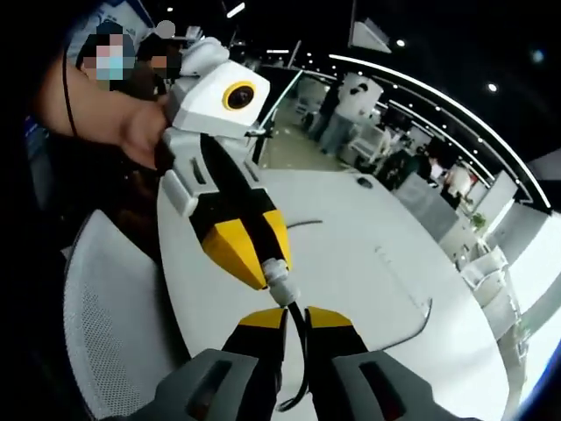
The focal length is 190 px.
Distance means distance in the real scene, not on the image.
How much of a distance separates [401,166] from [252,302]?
2.639m

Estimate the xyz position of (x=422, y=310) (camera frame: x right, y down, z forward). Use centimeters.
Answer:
(43.1, 30.0, 42.8)

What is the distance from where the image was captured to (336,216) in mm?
621

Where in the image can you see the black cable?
(305, 372)

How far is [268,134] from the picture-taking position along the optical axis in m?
0.671

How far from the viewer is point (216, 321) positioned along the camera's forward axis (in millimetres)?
263

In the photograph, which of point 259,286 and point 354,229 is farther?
point 354,229

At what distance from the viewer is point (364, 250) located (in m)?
0.542

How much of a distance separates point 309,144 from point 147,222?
3.445 metres

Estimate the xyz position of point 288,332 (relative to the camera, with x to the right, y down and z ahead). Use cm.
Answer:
(-0.1, 20.9, 29.2)

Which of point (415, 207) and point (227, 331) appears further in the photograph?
point (415, 207)

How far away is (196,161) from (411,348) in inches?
23.12

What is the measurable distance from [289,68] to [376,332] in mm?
793

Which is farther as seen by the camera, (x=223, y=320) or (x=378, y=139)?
(x=378, y=139)

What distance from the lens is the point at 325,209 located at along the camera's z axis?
62.9cm

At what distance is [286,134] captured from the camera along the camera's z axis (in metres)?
3.467

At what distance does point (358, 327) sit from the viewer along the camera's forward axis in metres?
0.340

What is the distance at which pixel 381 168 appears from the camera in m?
2.576
